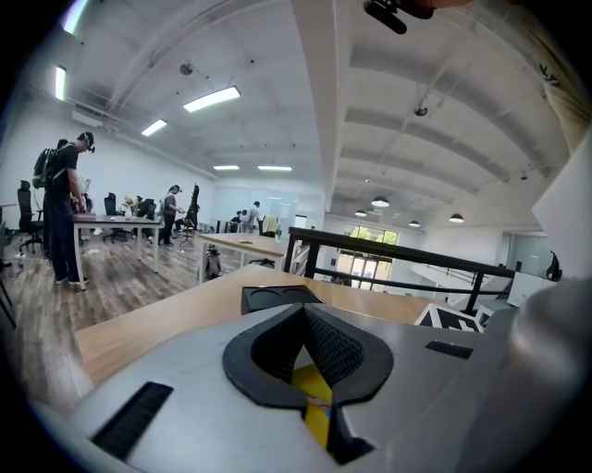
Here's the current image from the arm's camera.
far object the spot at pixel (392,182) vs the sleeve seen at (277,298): The spot at pixel (392,182)
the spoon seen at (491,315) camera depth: Not in view
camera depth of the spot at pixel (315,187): 5.2 m
